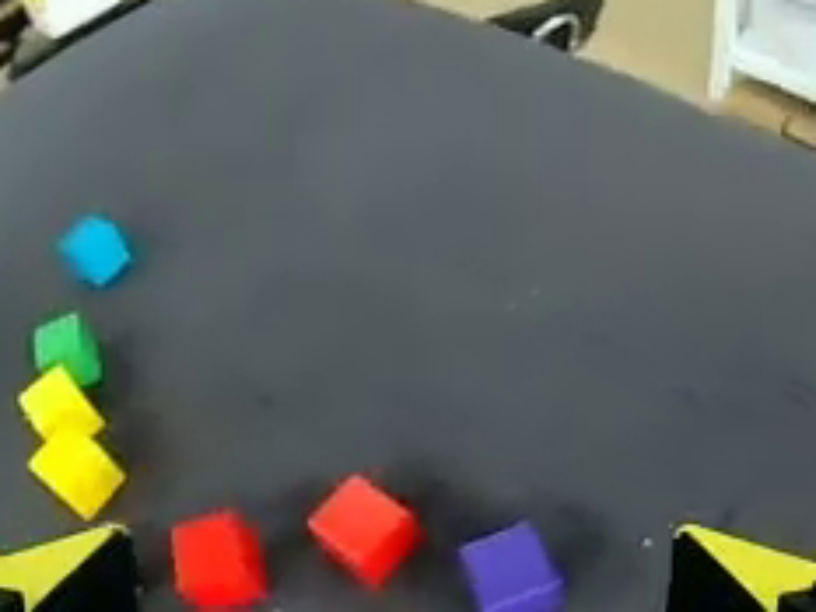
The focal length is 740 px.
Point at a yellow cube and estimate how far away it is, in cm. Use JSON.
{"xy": [68, 463], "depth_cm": 32.0}
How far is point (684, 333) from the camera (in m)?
0.36
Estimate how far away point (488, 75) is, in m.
0.55
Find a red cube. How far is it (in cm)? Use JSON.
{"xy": [362, 529], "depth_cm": 28.1}
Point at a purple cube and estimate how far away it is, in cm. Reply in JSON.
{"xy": [513, 575], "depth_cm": 25.9}
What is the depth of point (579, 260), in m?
0.41
